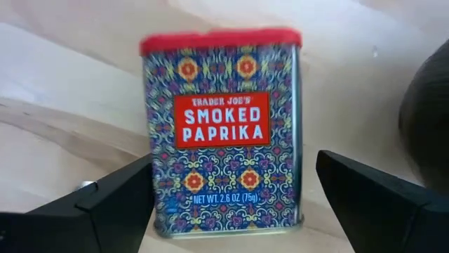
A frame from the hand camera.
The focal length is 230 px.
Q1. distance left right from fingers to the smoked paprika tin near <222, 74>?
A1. 1.1 cm left

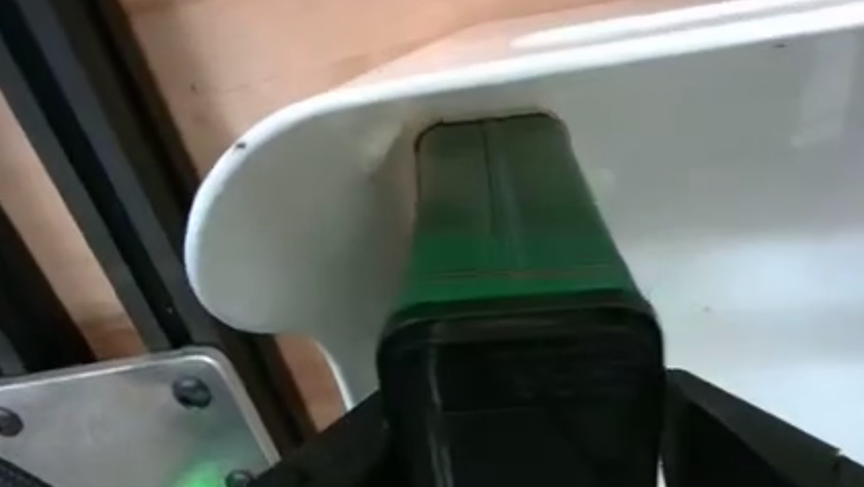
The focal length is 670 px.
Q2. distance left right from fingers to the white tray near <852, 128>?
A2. 6.7 cm right

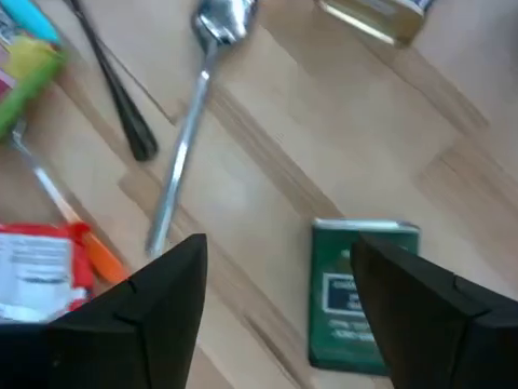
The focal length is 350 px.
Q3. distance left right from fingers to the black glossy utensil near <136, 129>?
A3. 9.0 cm left

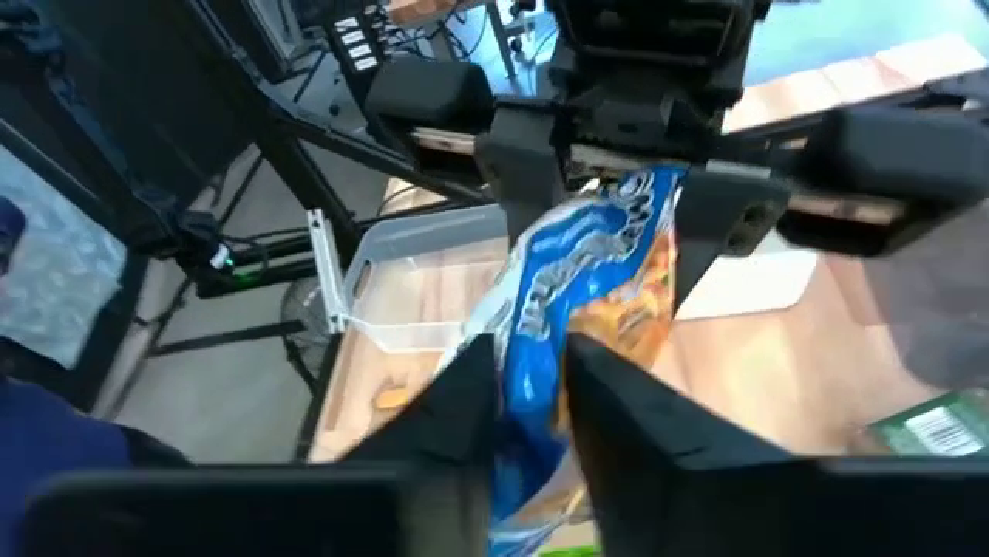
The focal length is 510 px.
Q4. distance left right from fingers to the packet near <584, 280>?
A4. 1.1 cm right

